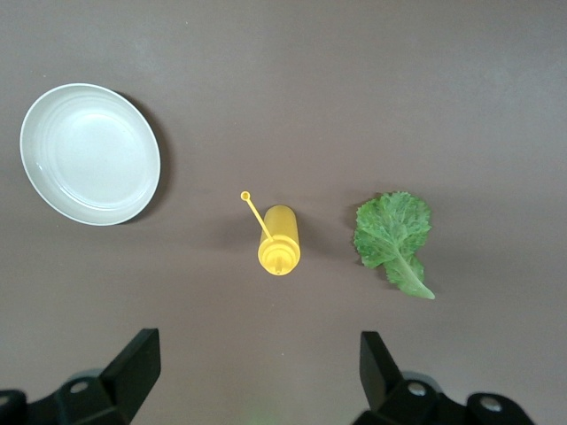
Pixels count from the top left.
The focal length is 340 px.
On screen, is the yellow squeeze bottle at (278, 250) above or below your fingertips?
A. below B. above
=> B
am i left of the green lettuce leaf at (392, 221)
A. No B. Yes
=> B
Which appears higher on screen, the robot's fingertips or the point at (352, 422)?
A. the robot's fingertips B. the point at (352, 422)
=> A
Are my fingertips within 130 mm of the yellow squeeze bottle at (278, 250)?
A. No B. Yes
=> A
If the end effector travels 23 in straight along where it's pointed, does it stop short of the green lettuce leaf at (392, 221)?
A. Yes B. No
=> B
